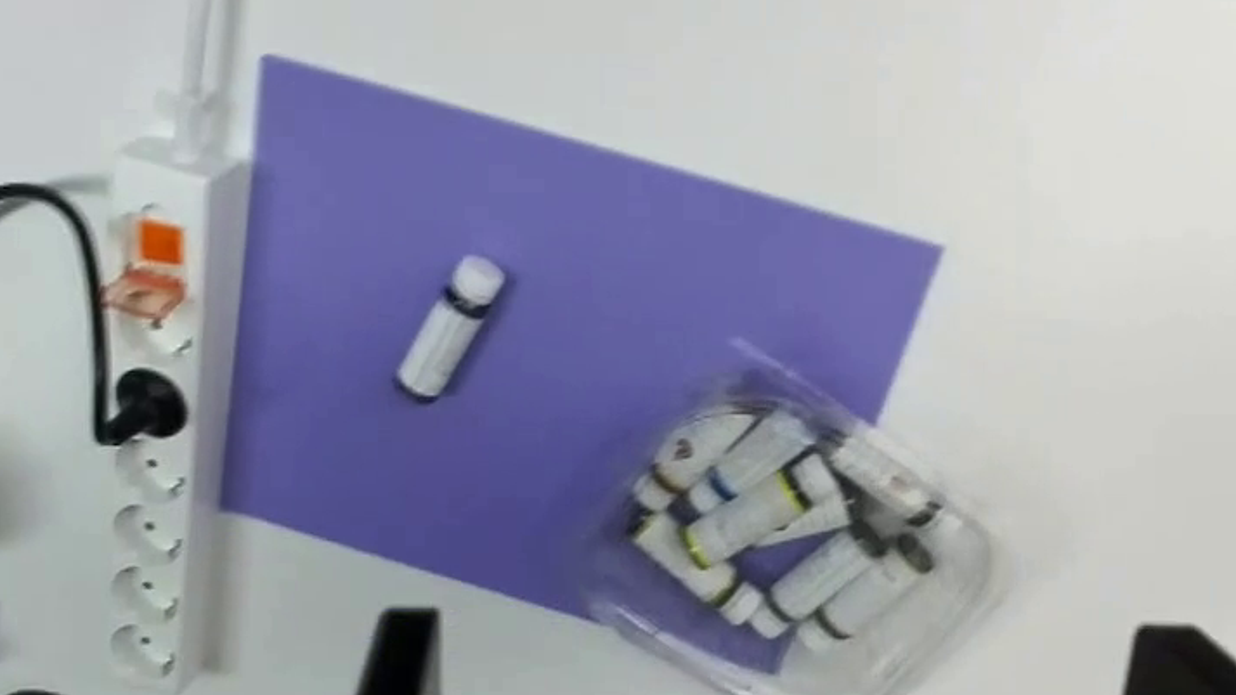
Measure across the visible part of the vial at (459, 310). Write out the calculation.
Actual span ≈ 7.8 cm
Edges: (412, 395), (487, 260)
Apparent span = sqrt((487 - 412)^2 + (395 - 260)^2) = 154 px
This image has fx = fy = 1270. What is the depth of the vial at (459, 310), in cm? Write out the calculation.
Depth = focal length * actual span / apparent span = 1270 * 7.8 / 154 = 64.3 cm
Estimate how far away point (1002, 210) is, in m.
0.564
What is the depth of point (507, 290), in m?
0.625
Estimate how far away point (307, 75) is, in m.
0.590
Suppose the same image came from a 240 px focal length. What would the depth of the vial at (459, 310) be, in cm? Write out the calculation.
Depth = focal length * actual span / apparent span = 240 * 7.8 / 154 = 12.2 cm
